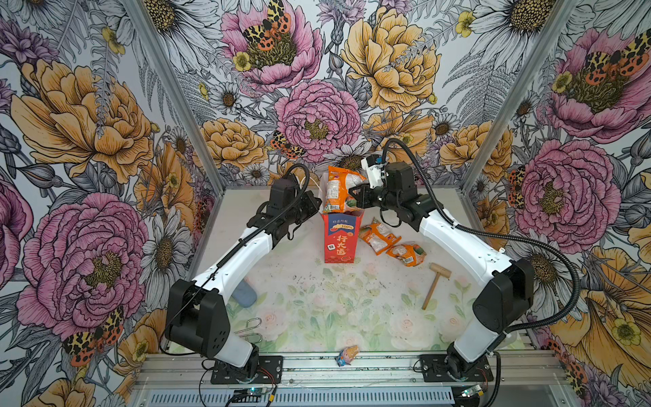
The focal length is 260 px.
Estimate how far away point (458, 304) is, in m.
0.881
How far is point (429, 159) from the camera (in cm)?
116.5
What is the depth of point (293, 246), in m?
1.031
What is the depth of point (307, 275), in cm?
95.1
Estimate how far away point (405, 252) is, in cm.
92.3
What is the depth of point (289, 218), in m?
0.681
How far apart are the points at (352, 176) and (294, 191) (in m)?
0.223
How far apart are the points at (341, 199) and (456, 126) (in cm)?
59.7
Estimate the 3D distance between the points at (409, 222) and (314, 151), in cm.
65.0
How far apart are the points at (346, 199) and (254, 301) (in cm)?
46.5
